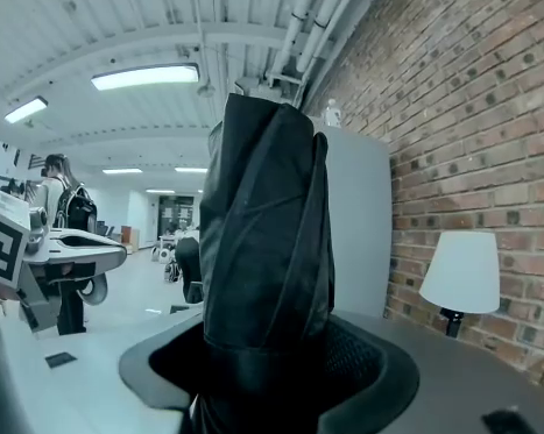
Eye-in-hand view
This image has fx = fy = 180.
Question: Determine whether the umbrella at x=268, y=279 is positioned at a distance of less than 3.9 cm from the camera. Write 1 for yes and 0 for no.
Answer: 0

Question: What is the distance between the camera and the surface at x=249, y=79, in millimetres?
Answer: About 1670 mm

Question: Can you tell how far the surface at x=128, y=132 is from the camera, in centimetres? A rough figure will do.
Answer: About 252 cm

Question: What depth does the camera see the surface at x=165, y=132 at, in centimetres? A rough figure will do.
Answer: About 266 cm

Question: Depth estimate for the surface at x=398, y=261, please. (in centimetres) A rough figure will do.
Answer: About 65 cm

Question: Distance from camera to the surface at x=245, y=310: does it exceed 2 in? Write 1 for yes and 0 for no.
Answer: 1

